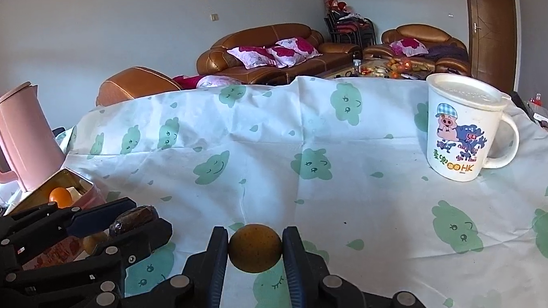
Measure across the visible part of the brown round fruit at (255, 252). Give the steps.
Physical size ≈ 2.4 cm
Opposite edges: (255, 224), (255, 273)
Size in pixels = 273 - 224 = 49 px
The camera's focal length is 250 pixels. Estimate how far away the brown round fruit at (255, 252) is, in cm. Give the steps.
Distance = focal length × physical size / size in pixels = 250 × 2.4 / 49 = 12.2 cm
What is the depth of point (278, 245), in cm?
11.6
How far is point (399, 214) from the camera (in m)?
0.189
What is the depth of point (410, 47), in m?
2.485
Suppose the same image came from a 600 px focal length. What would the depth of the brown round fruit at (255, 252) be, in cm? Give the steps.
Distance = focal length × physical size / size in pixels = 600 × 2.4 / 49 = 29.4 cm
